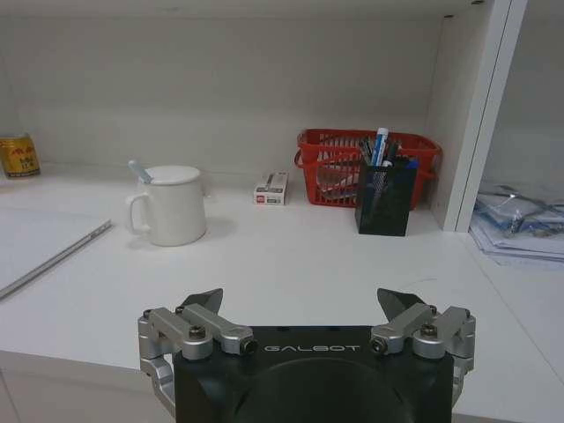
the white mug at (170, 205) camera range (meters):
0.47
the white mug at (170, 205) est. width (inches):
4
